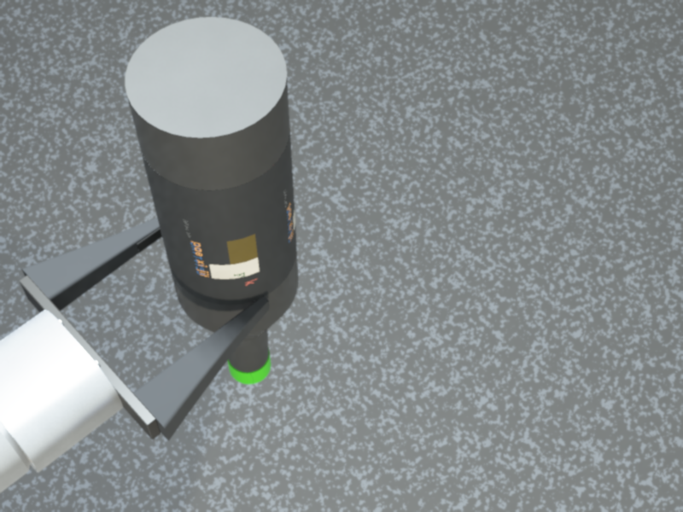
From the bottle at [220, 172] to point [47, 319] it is 15 cm.
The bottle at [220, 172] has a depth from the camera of 50 cm.
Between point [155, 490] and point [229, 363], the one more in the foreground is point [229, 363].
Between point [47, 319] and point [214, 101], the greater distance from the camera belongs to point [47, 319].
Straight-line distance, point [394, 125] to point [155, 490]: 70 cm.
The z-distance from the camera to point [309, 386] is 158 cm.
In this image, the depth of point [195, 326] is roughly 162 cm.
